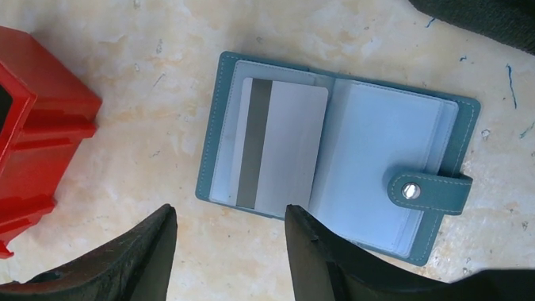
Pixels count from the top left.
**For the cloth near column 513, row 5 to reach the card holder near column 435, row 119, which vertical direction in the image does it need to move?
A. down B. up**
A. down

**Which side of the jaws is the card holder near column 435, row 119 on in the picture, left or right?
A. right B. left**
A. right

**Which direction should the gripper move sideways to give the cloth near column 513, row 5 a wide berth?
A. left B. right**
A. left

